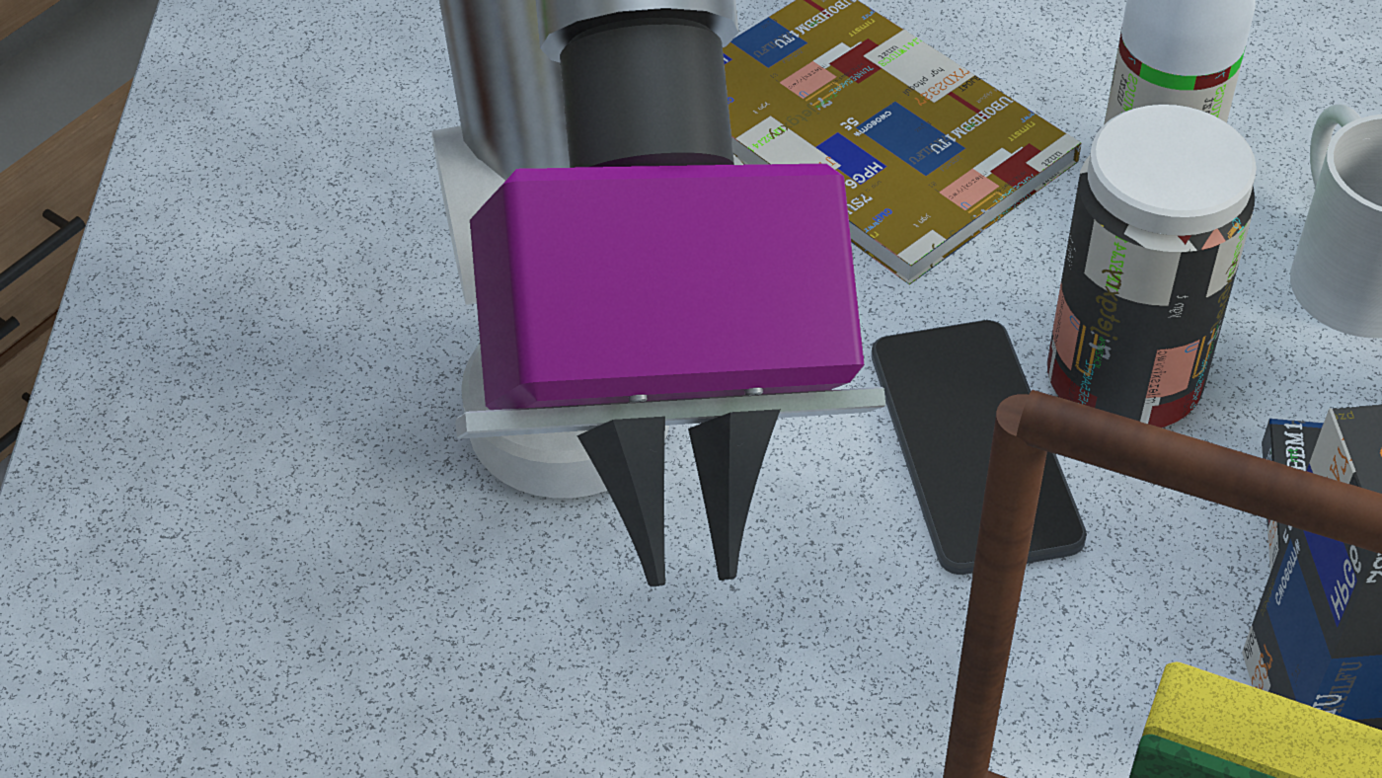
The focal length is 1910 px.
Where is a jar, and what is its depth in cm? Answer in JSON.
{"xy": [1151, 262], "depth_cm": 83.0}
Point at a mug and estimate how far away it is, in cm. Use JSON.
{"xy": [1343, 225], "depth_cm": 91.8}
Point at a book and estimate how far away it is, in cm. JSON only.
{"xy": [887, 128], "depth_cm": 104.6}
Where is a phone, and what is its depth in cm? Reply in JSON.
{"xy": [956, 435], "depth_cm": 91.6}
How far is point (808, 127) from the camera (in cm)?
104.8
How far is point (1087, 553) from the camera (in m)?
0.880
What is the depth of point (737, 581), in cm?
87.6
